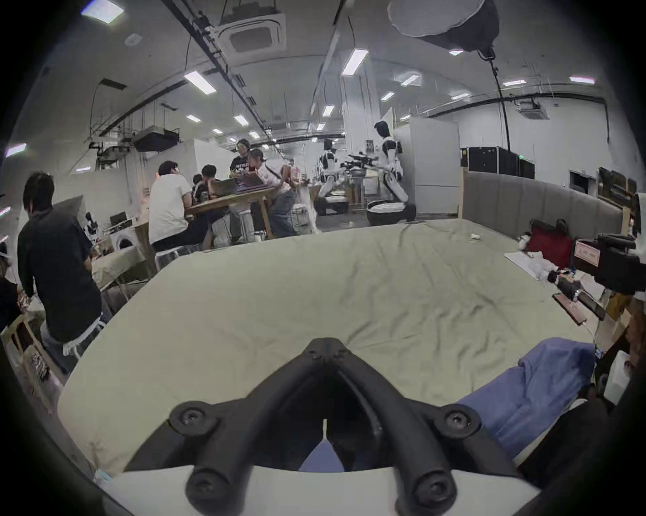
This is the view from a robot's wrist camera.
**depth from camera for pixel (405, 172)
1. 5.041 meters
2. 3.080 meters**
2

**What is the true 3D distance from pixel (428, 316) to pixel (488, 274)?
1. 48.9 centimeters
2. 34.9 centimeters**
2

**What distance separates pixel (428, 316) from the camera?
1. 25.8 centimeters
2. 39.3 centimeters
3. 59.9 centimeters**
2

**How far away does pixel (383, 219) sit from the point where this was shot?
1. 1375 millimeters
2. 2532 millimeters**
2

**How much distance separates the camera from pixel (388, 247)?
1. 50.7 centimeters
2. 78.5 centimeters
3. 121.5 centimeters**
2

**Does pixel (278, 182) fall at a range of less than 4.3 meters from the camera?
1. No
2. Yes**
2

